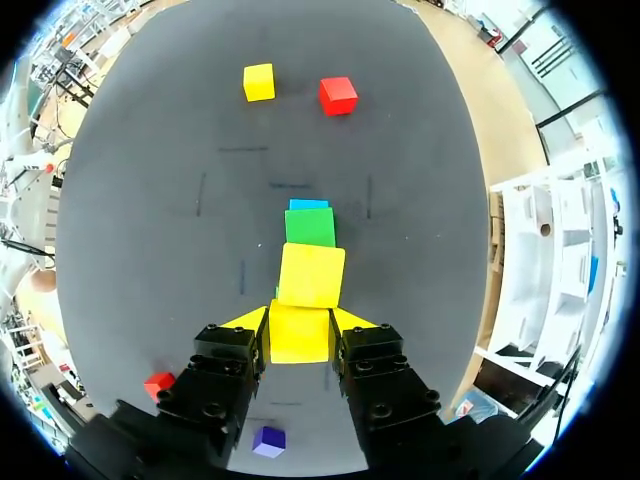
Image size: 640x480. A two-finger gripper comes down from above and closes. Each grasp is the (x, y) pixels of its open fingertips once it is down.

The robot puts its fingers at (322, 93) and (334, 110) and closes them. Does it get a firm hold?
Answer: No

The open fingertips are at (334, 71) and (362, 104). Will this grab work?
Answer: No

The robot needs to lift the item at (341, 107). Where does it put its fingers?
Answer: [[303, 103], [364, 97]]

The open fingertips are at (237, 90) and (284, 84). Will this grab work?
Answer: Yes

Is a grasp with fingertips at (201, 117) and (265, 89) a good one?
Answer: No

